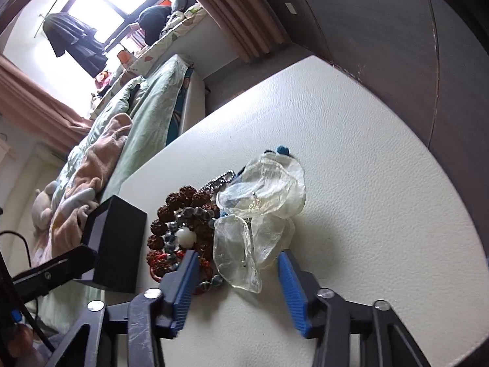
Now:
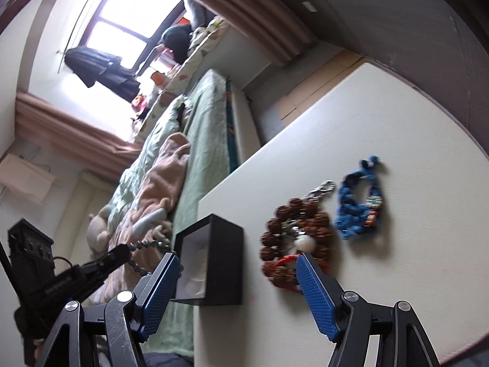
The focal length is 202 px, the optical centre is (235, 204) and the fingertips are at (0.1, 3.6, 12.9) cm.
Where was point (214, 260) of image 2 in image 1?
[106, 244]
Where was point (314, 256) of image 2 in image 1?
[196, 251]
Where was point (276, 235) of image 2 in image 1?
[166, 224]
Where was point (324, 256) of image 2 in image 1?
[203, 252]
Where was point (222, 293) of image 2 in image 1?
[113, 277]
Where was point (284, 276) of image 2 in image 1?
[162, 268]
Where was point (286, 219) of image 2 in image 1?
[178, 208]
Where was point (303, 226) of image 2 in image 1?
[187, 217]
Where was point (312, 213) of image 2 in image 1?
[200, 204]
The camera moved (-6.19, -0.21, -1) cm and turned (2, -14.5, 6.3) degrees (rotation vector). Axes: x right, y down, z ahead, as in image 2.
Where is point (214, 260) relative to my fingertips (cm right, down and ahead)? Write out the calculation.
In image 1: (106, 244)
Lens distortion: too large to triangulate
Depth by eye ≈ 22.9 cm
Right of the camera ≈ -2.5 cm
Down from the camera ≈ 6.5 cm
From the fingertips = (right, down, depth) - fingertips = (-2.5, 6.5, 22.9) - (0.1, 3.6, 12.9) = (-2.6, 2.9, 10.0) cm
Would the fingertips close on that exact spot? no
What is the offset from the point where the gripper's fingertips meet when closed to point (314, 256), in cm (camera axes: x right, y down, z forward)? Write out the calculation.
In image 1: (196, 251)
Lens distortion: too large to triangulate
Depth by eye ≈ 16.8 cm
Right of the camera ≈ 7.1 cm
Down from the camera ≈ 4.7 cm
From the fingertips = (right, down, depth) - fingertips = (7.1, 4.7, 16.8) - (0.1, 3.6, 12.9) = (7.0, 1.1, 3.9) cm
Would the fingertips close on that exact spot? no
